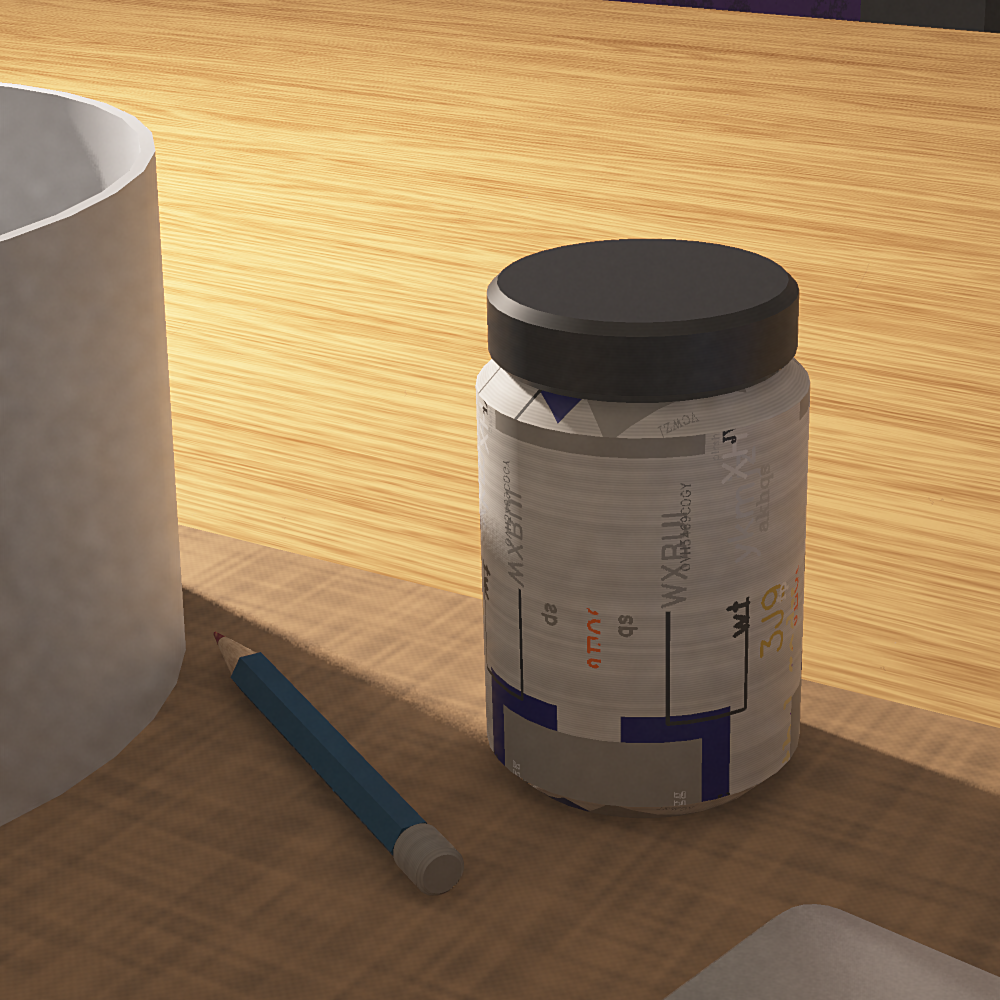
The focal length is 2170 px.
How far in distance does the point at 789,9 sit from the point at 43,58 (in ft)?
7.558

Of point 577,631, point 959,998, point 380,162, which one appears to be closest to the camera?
point 959,998

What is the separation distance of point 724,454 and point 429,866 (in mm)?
91

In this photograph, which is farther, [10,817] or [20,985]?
[10,817]

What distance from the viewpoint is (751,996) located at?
34.6 cm

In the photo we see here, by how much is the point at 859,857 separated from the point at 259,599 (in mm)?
173

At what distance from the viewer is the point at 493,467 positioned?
15.95 inches

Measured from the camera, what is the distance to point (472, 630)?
499 mm

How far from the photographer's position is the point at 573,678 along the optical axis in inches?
15.97

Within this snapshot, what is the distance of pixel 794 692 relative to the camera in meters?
0.424

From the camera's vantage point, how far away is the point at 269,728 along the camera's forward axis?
45.8 centimetres

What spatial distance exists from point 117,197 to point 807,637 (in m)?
0.185

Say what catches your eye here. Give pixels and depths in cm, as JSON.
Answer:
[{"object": "pencil", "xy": [346, 772], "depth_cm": 42.2}]

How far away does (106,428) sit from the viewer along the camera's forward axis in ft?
1.400

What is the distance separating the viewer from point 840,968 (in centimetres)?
35.2

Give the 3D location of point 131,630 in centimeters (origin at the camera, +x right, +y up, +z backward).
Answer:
(-7.6, -2.7, -44.8)

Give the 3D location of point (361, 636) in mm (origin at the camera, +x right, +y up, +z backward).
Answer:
(-32, -31, -498)
